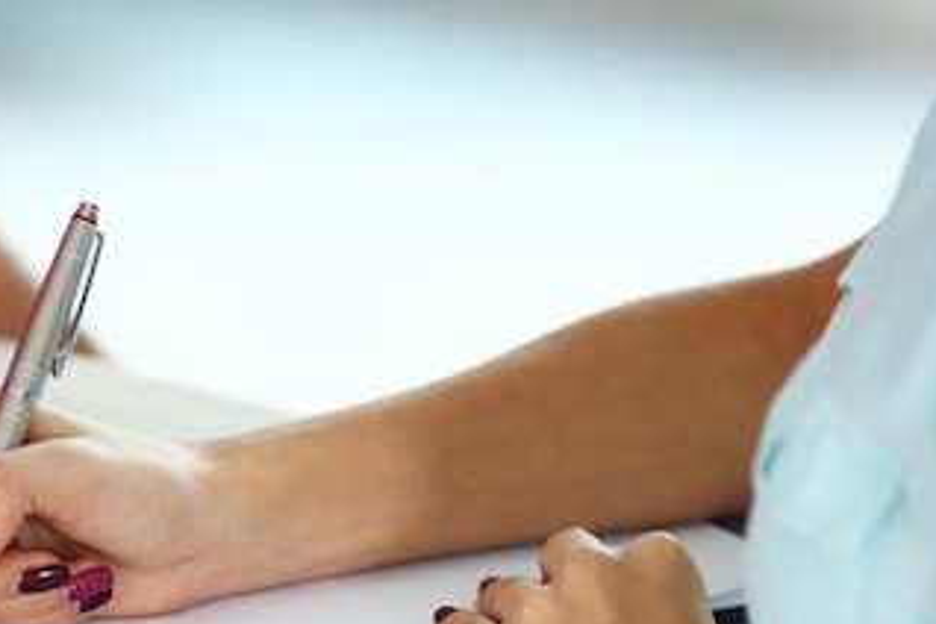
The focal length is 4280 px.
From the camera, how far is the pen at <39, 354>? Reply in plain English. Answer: Along the camera's viewing axis, the pen at <39, 354> is 121.7cm out.
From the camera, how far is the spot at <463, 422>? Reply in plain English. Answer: Along the camera's viewing axis, the spot at <463, 422> is 127.8cm out.
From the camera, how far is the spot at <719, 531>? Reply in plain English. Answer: Along the camera's viewing axis, the spot at <719, 531> is 128.6cm out.
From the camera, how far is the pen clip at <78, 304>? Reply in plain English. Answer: Along the camera's viewing axis, the pen clip at <78, 304> is 122.9cm out.
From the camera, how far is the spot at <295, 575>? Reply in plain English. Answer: Along the camera's viewing axis, the spot at <295, 575> is 124.4cm out.
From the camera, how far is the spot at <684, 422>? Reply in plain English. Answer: Along the camera's viewing axis, the spot at <684, 422> is 128.6cm out.
